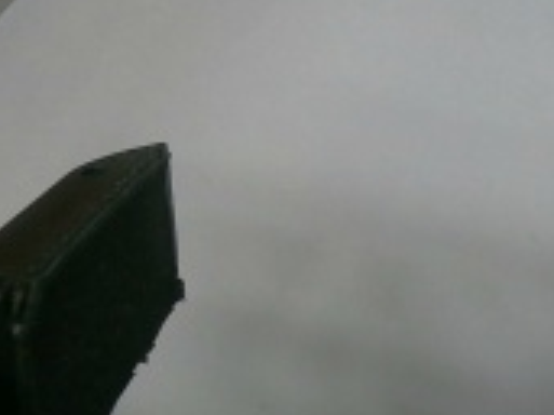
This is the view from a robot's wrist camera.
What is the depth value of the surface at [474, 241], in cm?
approx. 13.8 cm

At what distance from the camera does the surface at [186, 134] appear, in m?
approx. 0.167 m

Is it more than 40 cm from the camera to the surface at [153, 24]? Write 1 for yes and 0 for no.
0

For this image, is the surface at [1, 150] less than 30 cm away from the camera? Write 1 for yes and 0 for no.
1

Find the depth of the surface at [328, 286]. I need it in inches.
approx. 5.5 in

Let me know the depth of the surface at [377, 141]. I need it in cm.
approx. 15.6 cm

